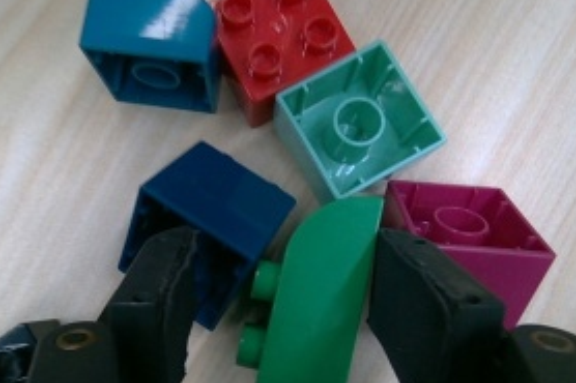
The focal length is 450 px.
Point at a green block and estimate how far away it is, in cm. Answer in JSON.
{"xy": [299, 350], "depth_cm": 9.1}
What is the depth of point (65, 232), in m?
0.13
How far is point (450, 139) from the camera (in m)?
0.14
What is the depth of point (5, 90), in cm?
14.0
